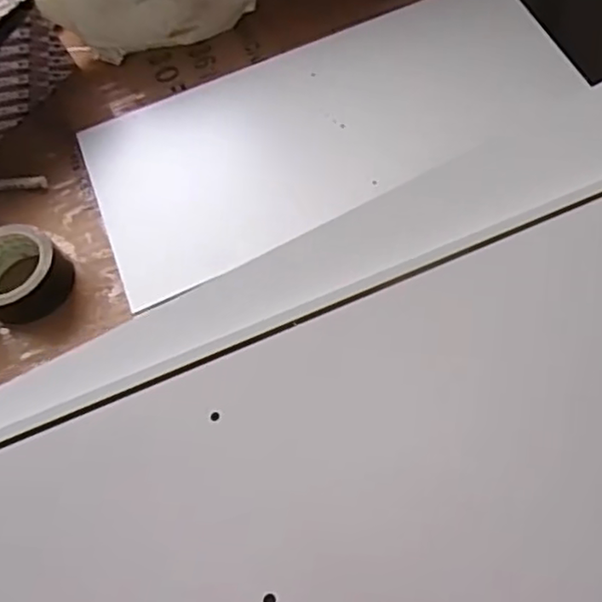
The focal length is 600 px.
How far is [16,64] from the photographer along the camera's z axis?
2.511ft

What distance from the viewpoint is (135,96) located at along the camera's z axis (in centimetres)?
83.3

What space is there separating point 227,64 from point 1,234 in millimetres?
343

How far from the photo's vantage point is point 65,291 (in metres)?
0.73

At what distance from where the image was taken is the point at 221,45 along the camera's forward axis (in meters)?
0.82

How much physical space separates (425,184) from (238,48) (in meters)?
0.50

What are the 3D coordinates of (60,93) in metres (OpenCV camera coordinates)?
(-0.294, -0.269, 0.834)

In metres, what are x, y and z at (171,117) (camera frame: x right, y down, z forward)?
(-0.146, -0.225, 0.767)

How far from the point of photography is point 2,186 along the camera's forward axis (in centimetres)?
77.0

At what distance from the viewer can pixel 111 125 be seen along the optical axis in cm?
78.0

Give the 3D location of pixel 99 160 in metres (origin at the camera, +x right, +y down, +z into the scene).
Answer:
(-0.224, -0.168, 0.758)

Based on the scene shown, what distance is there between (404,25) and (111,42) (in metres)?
0.37

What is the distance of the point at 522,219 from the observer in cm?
36.3

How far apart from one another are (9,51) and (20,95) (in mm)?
60

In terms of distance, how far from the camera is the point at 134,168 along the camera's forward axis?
73.7cm

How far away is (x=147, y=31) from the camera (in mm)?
816
